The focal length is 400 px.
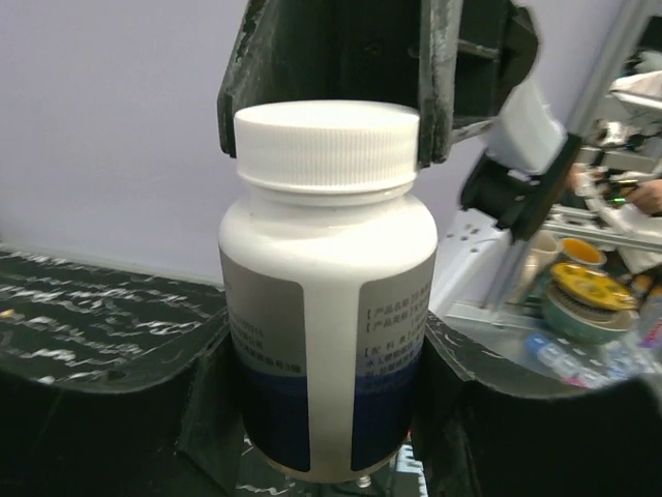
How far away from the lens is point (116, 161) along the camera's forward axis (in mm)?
705

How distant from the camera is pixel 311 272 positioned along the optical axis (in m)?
0.077

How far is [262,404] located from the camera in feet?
0.315

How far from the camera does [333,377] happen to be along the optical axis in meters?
0.087

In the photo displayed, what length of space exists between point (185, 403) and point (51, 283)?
2.499 feet

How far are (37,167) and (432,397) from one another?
2.818 ft

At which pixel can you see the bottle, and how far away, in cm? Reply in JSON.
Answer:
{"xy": [326, 281], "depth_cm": 7.7}

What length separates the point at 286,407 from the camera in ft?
0.302

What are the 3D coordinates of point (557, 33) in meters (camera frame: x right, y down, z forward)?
(0.315, -0.307, 0.559)

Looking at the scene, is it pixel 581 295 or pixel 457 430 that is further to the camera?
pixel 581 295

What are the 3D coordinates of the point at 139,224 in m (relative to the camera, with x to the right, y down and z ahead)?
(-0.371, -0.054, 0.770)

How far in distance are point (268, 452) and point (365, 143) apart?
8.0 cm

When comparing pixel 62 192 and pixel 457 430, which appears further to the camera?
pixel 62 192

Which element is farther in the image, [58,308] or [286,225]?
[58,308]

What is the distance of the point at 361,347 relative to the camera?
85 mm

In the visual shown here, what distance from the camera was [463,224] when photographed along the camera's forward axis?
1.544 feet

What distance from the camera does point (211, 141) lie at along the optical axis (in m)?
0.675

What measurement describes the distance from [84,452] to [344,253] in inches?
1.96
